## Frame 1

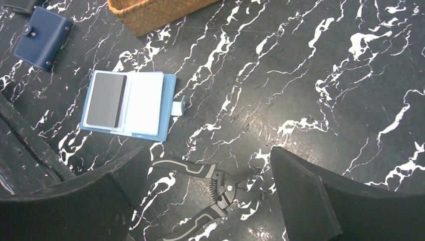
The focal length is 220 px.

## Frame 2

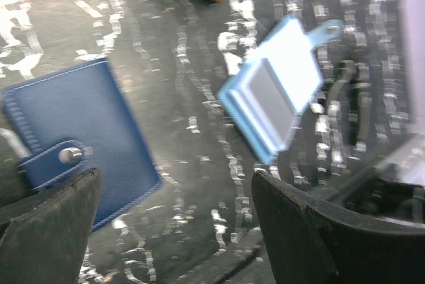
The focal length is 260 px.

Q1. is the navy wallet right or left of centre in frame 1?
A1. Left

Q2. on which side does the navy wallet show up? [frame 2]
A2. Left

